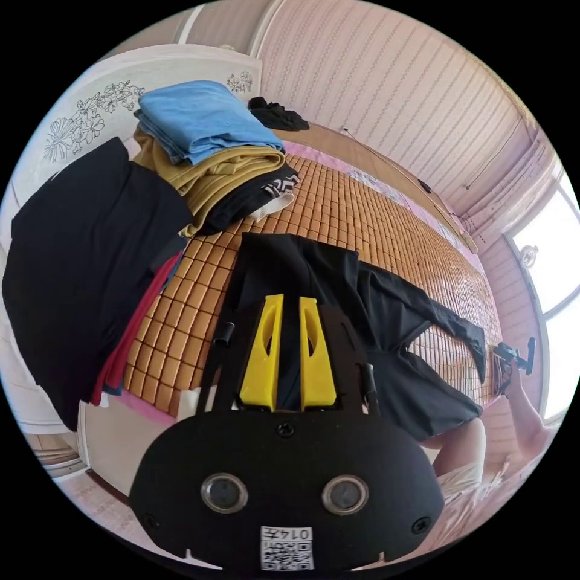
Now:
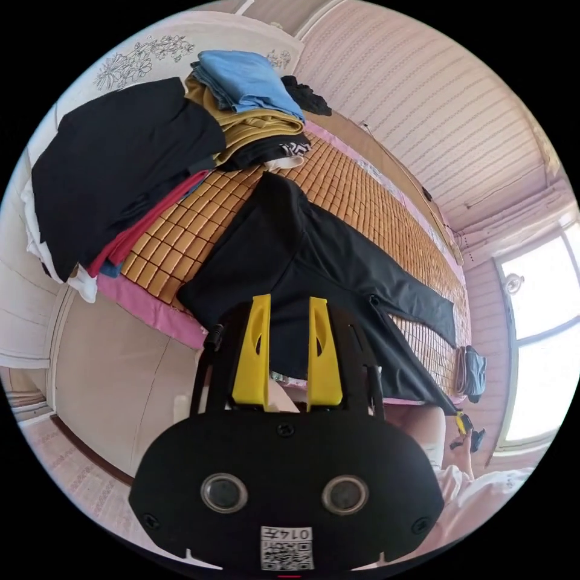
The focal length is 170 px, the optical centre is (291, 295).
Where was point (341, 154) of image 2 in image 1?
[332, 171]
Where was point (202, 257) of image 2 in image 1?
[202, 362]
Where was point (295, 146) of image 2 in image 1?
[280, 183]
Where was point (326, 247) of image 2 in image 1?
[343, 306]
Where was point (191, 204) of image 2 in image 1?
[174, 292]
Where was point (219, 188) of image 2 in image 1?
[202, 261]
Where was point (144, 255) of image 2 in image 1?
[140, 367]
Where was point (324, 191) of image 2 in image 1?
[325, 227]
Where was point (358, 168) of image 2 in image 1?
[354, 183]
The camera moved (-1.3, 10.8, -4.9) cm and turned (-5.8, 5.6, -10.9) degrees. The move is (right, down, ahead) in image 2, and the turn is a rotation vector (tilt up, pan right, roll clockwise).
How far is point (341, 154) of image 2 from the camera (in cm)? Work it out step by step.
In image 1: (332, 171)
Lens distortion: too large to triangulate
Depth by eye ~ 58.5 cm
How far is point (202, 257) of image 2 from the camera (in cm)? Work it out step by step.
In image 1: (202, 362)
Lens distortion: too large to triangulate
Depth by eye ~ 25.4 cm
